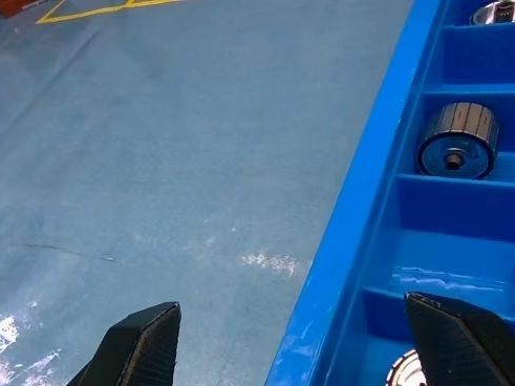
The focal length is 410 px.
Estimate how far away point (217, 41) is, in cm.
37.8
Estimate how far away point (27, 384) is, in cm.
21.4
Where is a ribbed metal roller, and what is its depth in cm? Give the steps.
Position in the image: (458, 142)
Edge pixels: (424, 135), (496, 144)
Size in the image = √((496 − 424)² + (144 − 135)²) = 73 px
Actual size ≈ 3.0 cm
Depth = focal length × actual size / size in the image = 410 × 3.0 / 73 = 16.8 cm
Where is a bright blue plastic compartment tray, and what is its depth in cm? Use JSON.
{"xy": [498, 241], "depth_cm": 17.6}
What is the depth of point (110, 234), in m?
0.262
